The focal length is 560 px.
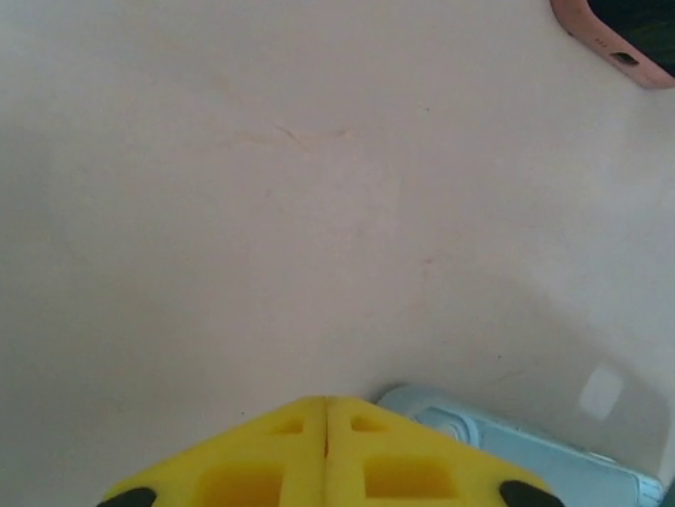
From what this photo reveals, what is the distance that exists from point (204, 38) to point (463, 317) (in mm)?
99

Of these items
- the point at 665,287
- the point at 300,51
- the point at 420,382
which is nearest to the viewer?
the point at 300,51

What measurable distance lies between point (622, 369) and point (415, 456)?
16.5cm

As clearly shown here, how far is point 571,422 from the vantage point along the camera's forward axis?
0.628 feet

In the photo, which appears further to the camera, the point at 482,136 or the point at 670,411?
the point at 670,411

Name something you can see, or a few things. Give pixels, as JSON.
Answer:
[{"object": "case", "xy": [530, 466]}]

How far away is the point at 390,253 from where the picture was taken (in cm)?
13.9

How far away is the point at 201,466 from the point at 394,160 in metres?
0.09

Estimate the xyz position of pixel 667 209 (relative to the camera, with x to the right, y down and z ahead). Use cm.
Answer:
(12.6, -1.7, 21.4)

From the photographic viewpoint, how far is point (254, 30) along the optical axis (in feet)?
0.37

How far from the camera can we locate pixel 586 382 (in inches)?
7.66

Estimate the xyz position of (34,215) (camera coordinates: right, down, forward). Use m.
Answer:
(-0.052, -0.007, 0.093)

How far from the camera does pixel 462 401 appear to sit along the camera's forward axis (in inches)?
6.15

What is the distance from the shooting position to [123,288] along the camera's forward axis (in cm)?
10.3

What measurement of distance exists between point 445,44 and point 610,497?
172mm

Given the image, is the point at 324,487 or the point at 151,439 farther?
the point at 151,439

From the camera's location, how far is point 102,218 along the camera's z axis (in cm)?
10.0

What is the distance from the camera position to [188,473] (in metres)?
0.07
